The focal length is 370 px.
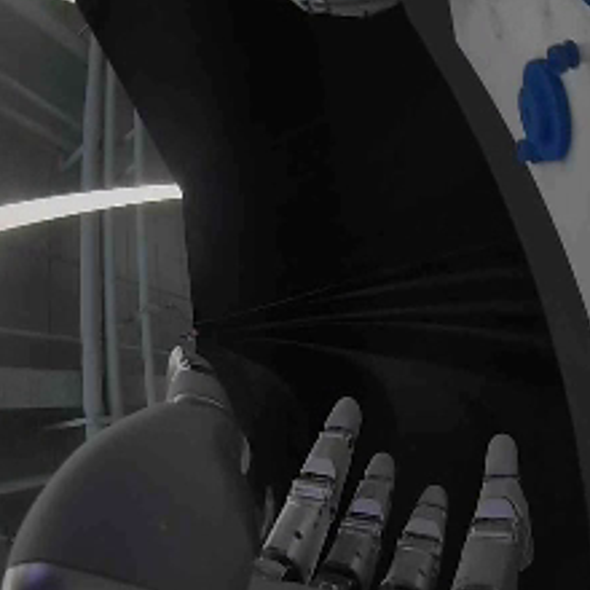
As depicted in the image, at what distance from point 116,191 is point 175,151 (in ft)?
1.57

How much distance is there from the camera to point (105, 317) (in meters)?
2.14

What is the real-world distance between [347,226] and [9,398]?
1.96m

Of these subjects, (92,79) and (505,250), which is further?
(92,79)

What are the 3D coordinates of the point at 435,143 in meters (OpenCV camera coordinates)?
(0.512, -0.444, 1.249)

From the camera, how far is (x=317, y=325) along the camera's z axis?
130.9cm

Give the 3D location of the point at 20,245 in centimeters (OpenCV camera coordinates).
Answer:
(-184.2, -34.2, 200.1)

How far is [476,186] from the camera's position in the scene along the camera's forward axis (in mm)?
1156

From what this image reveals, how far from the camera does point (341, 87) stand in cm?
139.7

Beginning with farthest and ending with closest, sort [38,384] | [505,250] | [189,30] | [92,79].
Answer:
[92,79] > [38,384] > [189,30] > [505,250]

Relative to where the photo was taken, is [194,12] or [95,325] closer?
[194,12]

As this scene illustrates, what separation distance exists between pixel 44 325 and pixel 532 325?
8.611 feet

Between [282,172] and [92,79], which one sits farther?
[92,79]

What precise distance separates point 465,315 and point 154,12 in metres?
1.45

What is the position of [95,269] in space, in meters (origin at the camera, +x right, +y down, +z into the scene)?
(-1.289, -0.168, 2.121)

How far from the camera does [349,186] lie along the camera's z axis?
55.10 inches

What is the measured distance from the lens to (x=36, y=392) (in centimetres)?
176.1

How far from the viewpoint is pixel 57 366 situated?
207.7 centimetres

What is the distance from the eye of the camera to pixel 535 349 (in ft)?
2.86

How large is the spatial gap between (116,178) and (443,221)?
217.9 cm

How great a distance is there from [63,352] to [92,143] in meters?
1.22

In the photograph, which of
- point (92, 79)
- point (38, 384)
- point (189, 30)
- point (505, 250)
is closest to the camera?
point (505, 250)

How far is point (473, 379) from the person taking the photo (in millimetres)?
947
